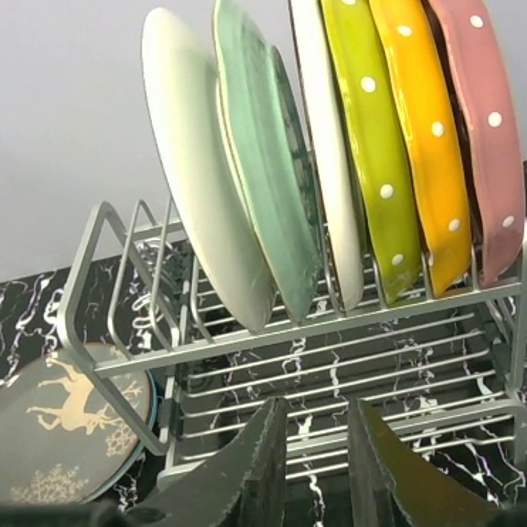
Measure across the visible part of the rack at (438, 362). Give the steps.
Physical size: about 31.7 cm
Edges: (59, 337), (526, 350)
Size in the image = sqrt((526 - 59)^2 + (350 - 337)^2) = 467 px
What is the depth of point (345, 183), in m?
0.265
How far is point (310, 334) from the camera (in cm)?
36.6
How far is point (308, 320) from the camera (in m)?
0.365
